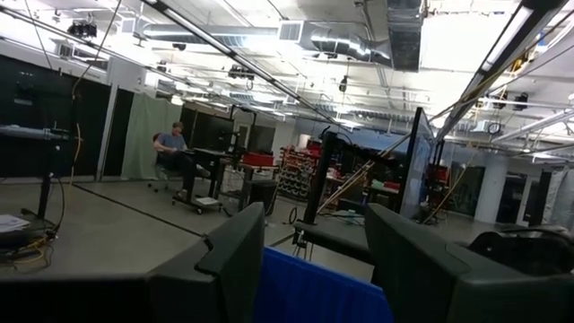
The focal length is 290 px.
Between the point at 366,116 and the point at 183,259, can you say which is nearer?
the point at 183,259

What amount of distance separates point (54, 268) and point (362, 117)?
500.6 cm

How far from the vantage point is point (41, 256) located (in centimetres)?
246.0

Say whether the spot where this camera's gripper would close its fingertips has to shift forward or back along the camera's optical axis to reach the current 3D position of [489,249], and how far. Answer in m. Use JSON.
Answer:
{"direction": "forward", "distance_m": 0.414}

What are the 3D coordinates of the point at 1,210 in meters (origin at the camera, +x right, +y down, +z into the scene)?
(-2.903, 0.465, 2.900)

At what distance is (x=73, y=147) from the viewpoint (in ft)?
9.079

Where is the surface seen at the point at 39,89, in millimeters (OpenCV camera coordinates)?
(-2266, -680, 2607)

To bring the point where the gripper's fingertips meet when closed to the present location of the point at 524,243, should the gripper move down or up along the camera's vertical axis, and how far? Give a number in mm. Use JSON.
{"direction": "down", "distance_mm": 111}

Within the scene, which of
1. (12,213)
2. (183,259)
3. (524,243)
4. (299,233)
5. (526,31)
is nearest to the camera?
(183,259)

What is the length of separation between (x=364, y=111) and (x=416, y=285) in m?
5.738

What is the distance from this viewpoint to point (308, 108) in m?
5.650

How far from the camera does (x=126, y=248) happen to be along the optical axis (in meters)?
2.900

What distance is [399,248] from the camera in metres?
0.079

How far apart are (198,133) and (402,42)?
3620 millimetres

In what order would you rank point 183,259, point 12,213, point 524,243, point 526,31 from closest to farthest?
point 183,259 < point 524,243 < point 526,31 < point 12,213

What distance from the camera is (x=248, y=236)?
0.257 ft

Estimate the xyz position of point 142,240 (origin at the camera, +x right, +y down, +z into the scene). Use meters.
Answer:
(-1.602, 0.833, 3.137)

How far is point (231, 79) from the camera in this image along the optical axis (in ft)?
18.453

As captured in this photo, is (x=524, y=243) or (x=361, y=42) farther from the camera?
(x=361, y=42)

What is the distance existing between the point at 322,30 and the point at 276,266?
3.566 meters

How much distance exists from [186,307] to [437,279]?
52 millimetres

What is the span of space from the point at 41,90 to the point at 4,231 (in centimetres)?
127.2

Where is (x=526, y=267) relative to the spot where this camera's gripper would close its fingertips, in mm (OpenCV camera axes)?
(382, 153, 367)

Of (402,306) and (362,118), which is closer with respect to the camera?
(402,306)

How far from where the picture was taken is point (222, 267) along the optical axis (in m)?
0.060

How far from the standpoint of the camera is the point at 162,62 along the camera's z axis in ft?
17.669

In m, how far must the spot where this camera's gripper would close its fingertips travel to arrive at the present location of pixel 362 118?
5.771
